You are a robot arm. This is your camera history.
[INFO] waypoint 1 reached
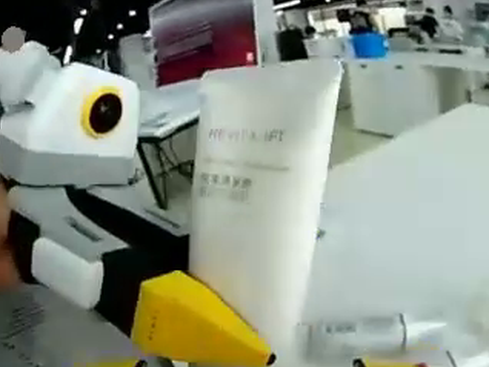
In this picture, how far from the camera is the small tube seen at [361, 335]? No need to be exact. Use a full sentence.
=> The distance between the lens and the small tube seen at [361, 335] is 23cm.
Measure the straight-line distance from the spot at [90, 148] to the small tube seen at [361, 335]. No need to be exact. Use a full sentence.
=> From the spot at [90, 148] to the small tube seen at [361, 335] it is 24cm.
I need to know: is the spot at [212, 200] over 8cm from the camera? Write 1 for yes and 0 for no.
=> 1
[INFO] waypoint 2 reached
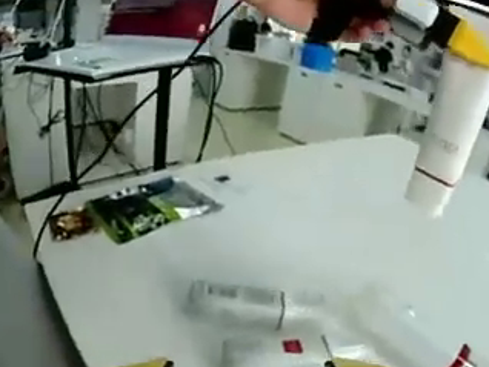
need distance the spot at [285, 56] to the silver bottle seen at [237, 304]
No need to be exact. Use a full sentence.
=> As the crow flies, the spot at [285, 56] to the silver bottle seen at [237, 304] is 339cm.
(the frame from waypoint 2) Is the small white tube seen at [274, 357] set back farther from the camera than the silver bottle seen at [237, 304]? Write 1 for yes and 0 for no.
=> 0
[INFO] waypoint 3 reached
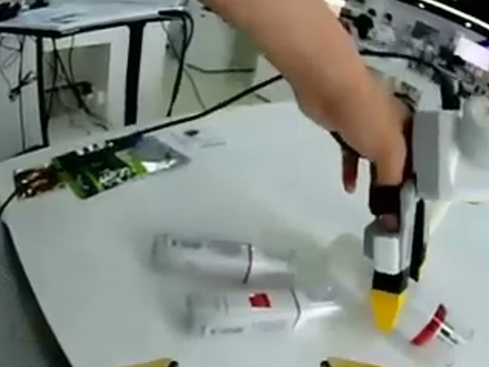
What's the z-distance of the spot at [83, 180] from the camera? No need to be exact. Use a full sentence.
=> The distance from the camera to the spot at [83, 180] is 35cm.
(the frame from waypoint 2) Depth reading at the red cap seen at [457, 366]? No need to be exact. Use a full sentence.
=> The red cap seen at [457, 366] appears at a camera distance of 21cm.
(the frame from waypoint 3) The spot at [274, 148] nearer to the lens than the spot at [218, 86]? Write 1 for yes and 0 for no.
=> 1
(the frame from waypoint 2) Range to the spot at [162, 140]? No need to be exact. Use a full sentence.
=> The range from the camera to the spot at [162, 140] is 83cm.
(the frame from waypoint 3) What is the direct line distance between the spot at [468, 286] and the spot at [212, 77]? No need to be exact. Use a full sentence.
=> In the real scene, the spot at [468, 286] and the spot at [212, 77] are separated by 359cm, point to point.
